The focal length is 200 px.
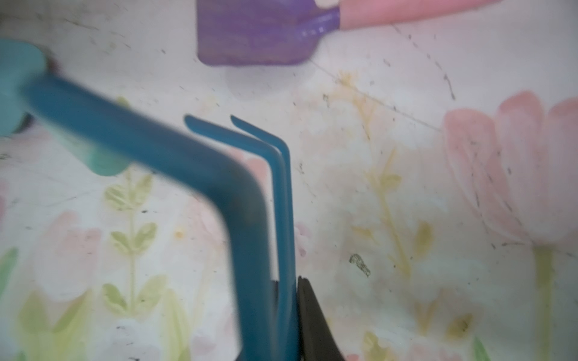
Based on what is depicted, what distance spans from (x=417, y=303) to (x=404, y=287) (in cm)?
1.2

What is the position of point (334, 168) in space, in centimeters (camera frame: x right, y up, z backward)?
(3.5, 0.5, -14.7)

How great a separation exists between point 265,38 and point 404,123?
0.117 m

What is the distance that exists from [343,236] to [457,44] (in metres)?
0.154

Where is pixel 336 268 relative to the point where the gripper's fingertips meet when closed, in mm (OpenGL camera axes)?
(35, -10, -47)

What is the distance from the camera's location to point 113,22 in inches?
6.66

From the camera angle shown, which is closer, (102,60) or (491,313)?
(491,313)

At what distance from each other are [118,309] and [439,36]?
306mm

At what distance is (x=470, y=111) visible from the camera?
0.143 meters

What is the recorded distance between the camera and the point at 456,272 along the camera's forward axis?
136mm

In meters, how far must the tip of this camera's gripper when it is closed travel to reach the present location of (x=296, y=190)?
0.067

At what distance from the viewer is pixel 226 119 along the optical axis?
0.513ft

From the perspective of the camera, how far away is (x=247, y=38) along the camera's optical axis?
149mm

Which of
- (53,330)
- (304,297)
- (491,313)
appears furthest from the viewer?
(53,330)

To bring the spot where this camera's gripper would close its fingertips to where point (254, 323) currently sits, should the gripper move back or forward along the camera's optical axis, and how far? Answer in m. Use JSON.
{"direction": "back", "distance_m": 0.027}

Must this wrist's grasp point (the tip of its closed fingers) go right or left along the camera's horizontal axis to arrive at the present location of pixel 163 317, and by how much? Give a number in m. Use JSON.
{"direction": "left", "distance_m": 0.091}

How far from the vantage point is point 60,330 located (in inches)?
6.10

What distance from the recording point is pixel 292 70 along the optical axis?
15.5 centimetres

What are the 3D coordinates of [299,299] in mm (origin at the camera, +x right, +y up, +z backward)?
(5, -45, -79)

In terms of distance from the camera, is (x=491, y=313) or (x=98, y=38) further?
(x=98, y=38)

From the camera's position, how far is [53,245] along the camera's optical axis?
0.526 ft

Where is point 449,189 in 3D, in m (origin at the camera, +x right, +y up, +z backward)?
(0.113, -0.008, -0.140)

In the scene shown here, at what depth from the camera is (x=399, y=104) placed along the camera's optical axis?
0.482 ft

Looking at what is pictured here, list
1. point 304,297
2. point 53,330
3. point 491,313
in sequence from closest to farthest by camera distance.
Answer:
point 304,297, point 491,313, point 53,330

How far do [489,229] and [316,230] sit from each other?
11.6 cm

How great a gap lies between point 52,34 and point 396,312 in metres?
0.341
